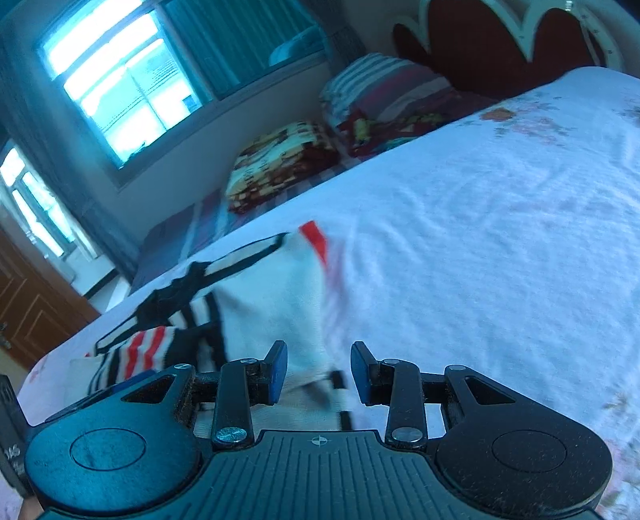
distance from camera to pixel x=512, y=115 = 347 mm
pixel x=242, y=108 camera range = 1490 mm
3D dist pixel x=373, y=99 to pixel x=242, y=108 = 850 mm
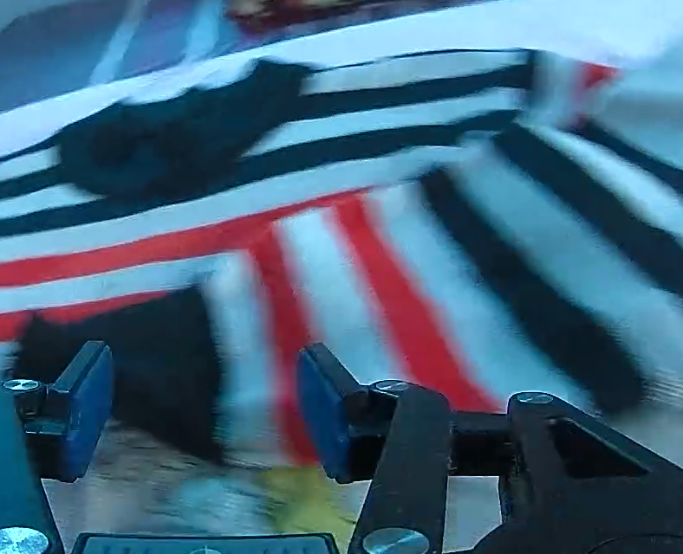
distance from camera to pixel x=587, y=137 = 230 mm
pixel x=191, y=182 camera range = 271 mm
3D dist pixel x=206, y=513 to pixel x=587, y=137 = 185 mm
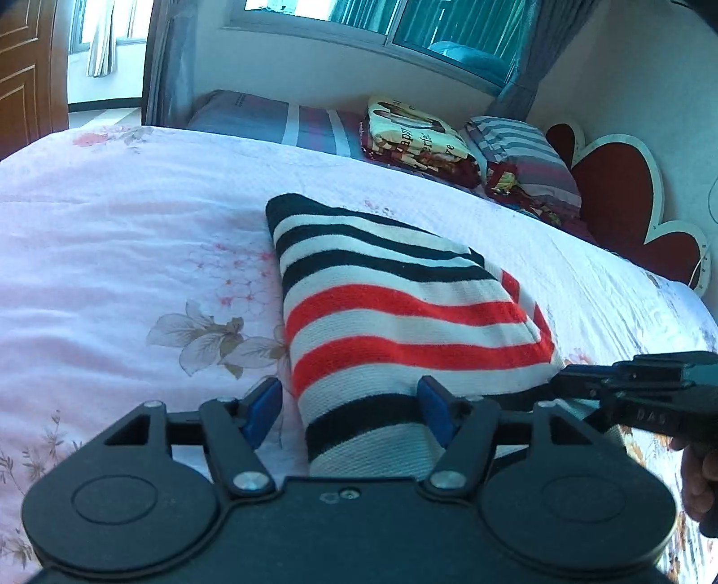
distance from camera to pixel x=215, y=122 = 1077 mm
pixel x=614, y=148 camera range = 1178 mm
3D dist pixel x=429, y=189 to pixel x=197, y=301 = 361 mm
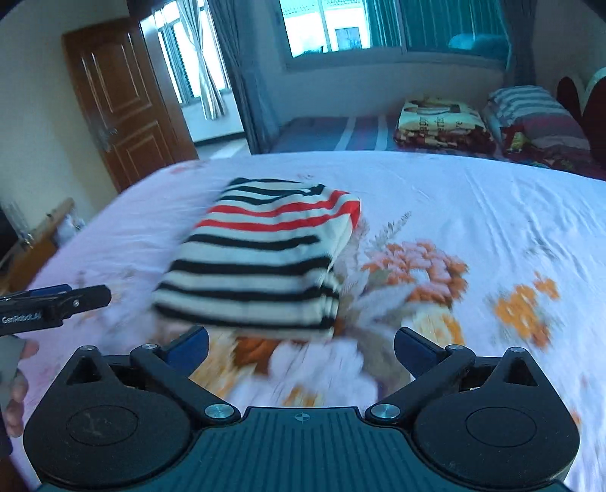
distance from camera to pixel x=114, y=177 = 1692 mm
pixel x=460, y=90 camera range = 1371 mm
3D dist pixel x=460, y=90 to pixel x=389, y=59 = 508 mm
